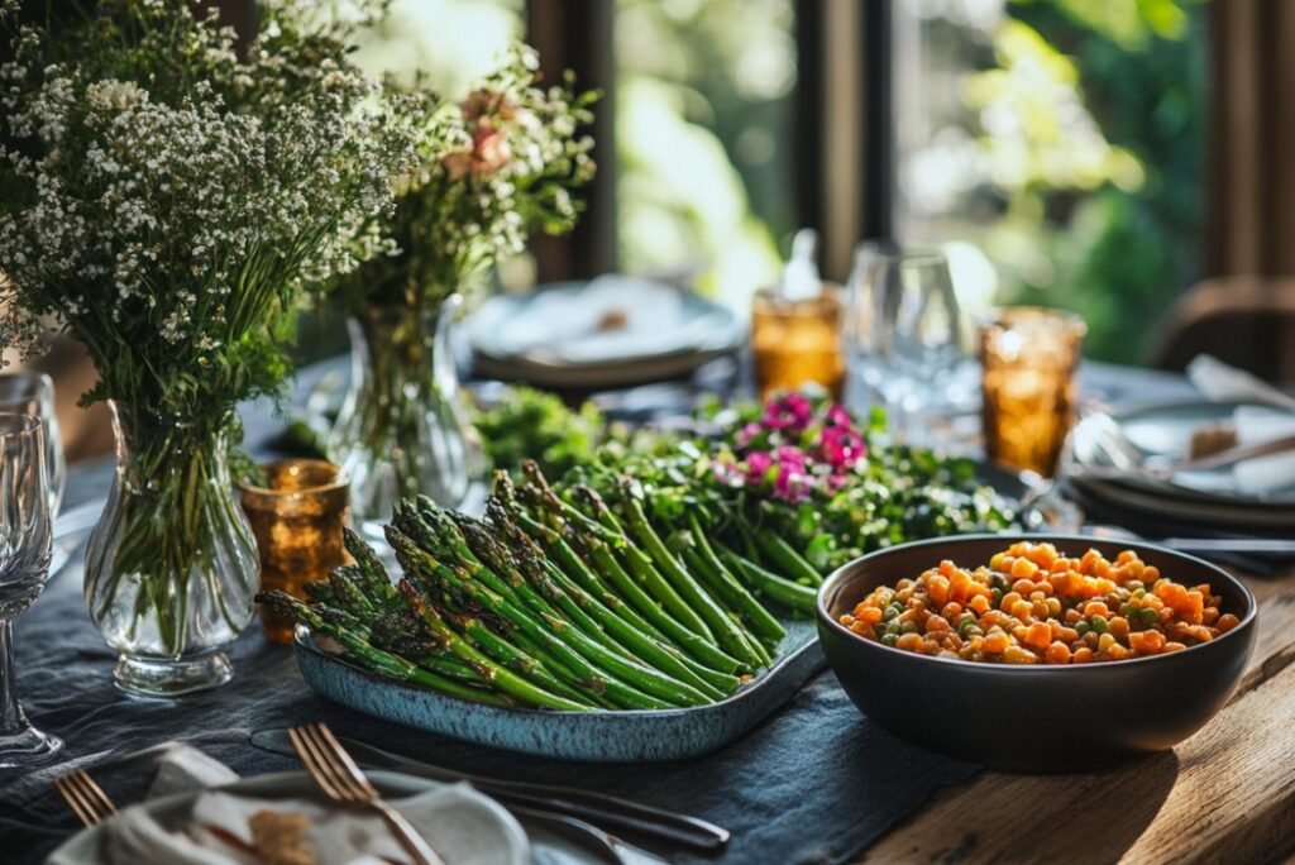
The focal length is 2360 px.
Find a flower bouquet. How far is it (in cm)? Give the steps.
Location: (441, 261)
Opposite edges: (357, 521), (531, 51)
Size in the image = √((531 - 357)² + (521 - 51)²) = 501 px
True size ≈ 35.1 cm
Distance from the camera = focal length × true size / size in the image = 2360 × 35.1 / 501 = 165.3 cm
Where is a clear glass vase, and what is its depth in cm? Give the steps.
Location: (171, 555)
Opposite edges: (171, 419), (171, 693)
Size in the image = 693 - 419 = 274 px
True size ≈ 16.7 cm
Distance from the camera = focal length × true size / size in the image = 2360 × 16.7 / 274 = 143.8 cm
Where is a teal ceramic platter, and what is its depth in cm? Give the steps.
Location: (570, 723)
Opposite edges: (302, 673), (822, 665)
Size in the image = √((822 - 302)² + (673 - 665)²) = 520 px
True size ≈ 29.5 cm
Distance from the camera = focal length × true size / size in the image = 2360 × 29.5 / 520 = 133.9 cm
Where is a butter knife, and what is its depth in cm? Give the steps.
Location: (535, 796)
Opposite edges: (256, 734), (725, 839)
Size in the image = √((725 - 256)² + (839 - 734)²) = 481 px
True size ≈ 25.7 cm
Distance from the camera = focal length × true size / size in the image = 2360 × 25.7 / 481 = 126.1 cm
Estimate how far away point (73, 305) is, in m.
1.349
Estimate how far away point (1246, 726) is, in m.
1.380
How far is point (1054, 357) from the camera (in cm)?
184.5
